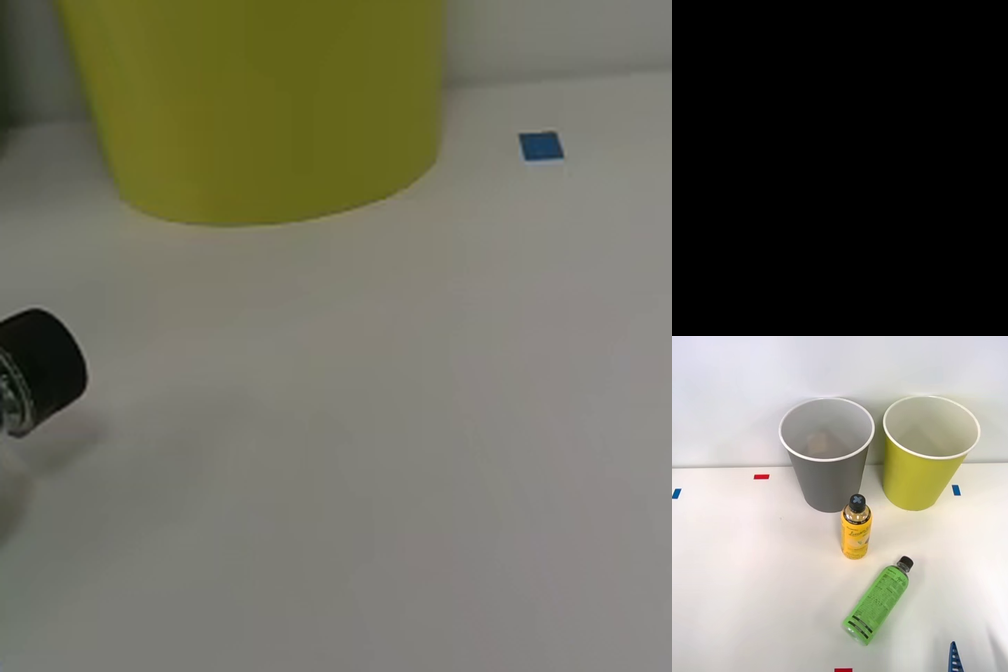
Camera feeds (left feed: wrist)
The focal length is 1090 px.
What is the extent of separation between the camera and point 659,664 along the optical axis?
0.779 ft

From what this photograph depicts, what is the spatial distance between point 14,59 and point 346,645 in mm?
453

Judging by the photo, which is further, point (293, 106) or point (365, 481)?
point (293, 106)

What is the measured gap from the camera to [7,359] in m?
0.300

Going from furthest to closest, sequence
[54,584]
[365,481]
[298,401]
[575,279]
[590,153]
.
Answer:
[590,153]
[575,279]
[298,401]
[365,481]
[54,584]

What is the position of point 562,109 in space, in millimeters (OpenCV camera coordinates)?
(119, -118, 567)

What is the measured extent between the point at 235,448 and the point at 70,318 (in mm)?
116

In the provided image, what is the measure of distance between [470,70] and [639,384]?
0.325 m

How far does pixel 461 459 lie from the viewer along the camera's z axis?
0.311m

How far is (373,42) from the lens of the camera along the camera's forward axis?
1.453 feet

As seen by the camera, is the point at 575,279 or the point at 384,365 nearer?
the point at 384,365

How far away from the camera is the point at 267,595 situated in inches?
10.68

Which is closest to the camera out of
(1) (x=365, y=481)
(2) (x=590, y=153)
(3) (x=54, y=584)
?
(3) (x=54, y=584)

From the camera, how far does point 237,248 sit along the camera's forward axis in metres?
0.451

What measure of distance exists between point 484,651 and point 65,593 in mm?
108

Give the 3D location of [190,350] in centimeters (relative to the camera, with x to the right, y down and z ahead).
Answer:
(-5.0, 0.5, 38.2)

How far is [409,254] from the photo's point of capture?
1.420ft

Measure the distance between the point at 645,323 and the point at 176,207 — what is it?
21.3 cm

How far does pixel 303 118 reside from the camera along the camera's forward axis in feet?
1.464

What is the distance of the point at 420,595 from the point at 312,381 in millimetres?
107

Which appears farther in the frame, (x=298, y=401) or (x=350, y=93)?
(x=350, y=93)

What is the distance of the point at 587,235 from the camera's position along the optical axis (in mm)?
433

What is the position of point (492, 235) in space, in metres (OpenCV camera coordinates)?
(0.064, -0.041, 0.441)
